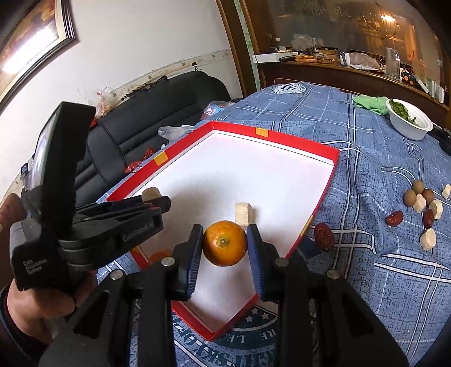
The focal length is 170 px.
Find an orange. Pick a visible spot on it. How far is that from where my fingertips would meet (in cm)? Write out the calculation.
Where the fingertips would meet: pixel (224, 234), depth ≈ 12.9 cm
Orange: pixel (224, 238), depth ≈ 10.2 cm
Ahead = object depth - fingertip depth = 10.2 - 12.9 = -2.7 cm
Right of the fingertips ≈ 0.0 cm
Down from the fingertips ≈ -0.5 cm
Distance = √(ahead² + right² + down²) = √((-2.7)² + 0.0² + (-0.5)²) = 2.7 cm
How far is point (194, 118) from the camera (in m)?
1.028
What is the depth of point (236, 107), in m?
0.427
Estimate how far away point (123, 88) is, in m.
0.900
